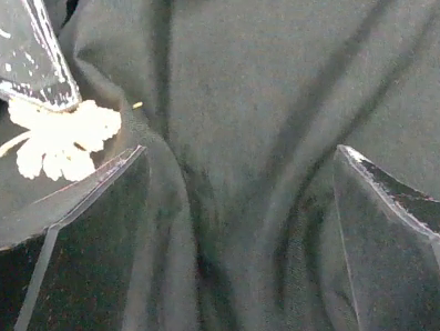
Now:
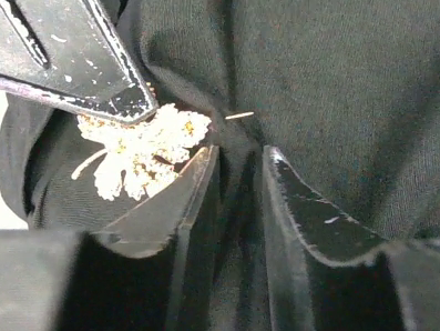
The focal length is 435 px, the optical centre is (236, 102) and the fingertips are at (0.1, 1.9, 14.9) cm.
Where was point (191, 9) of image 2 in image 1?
[129, 23]
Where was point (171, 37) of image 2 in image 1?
[106, 44]
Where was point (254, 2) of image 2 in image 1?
[186, 23]
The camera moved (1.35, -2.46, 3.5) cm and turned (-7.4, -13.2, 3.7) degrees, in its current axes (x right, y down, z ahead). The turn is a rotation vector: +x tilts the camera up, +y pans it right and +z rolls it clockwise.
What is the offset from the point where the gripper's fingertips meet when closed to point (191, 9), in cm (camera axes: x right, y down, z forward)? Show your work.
Same point in image 1: (129, 23)
Lens distortion: small
Without the rotation = (129, 23) rotated by (7.4, 13.2, -3.7) degrees = (223, -30)
Disparity in y = -30 - 9 = -39 px
Pixels from centre = -30 - 102 = -132 px
Depth = (focal length * move down - pixels from centre * move ahead) / disparity = (435 * (-2.46) - (-132) * 3.5) / (-39) = (-1070.1 - (-462)) / (-39) = -608.1 / (-39) = 15.6 cm
Right of the camera = (x - centre x) * depth / focal length = (191 - 236) * 15.6 / 435 = -1.6 cm
Down from the camera = (y - centre y) * depth / focal length = (9 - 102) * 15.6 / 435 = -3.3 cm
From the fingertips = (right, down, depth) - fingertips = (-1.6, -3.3, 15.6) - (0.1, 1.9, 14.9) = (-1.7, -5.2, 0.7) cm
If I closed now, would that point be between the fingertips? no
